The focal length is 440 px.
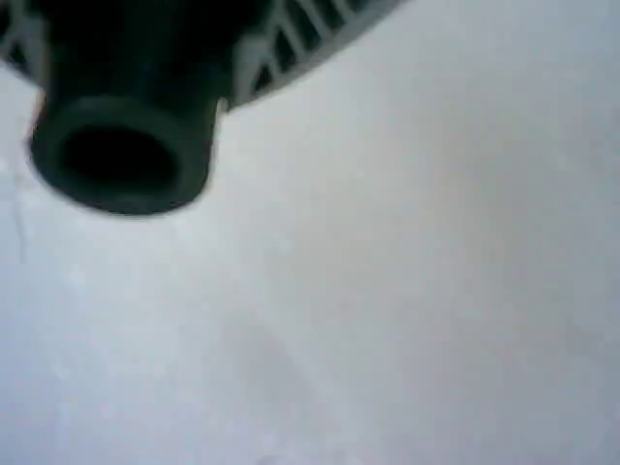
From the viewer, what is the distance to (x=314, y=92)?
190 millimetres

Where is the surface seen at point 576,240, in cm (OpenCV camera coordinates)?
(11.0, 0.3, 18.9)

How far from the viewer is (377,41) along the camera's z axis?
0.589 ft

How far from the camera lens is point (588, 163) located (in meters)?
0.179

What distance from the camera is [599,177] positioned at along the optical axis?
0.590ft

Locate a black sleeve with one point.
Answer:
(121, 156)

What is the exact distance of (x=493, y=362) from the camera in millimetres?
212

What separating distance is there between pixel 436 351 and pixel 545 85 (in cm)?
12.8

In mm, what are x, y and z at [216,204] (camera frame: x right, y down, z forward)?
(-51, -14, 214)

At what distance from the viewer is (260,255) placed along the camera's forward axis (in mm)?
218

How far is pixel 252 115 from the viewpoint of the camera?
19.8 centimetres

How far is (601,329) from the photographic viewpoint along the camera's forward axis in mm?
198
